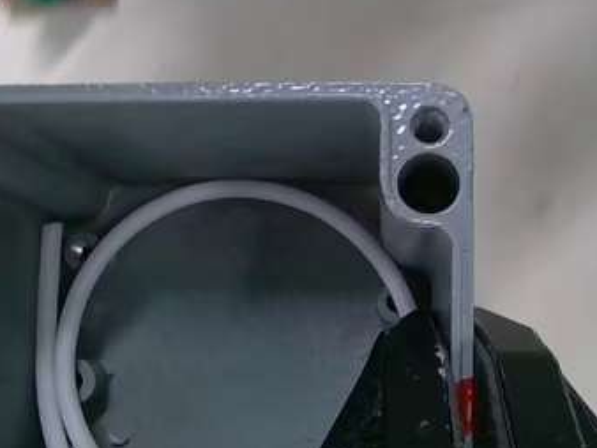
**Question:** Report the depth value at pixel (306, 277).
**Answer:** 11.2 cm

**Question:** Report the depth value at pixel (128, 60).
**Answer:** 16.2 cm

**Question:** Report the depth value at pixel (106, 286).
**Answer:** 11.7 cm

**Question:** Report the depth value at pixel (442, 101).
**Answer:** 8.1 cm

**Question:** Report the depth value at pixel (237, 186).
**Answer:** 11.1 cm

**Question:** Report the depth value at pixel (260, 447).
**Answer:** 11.0 cm

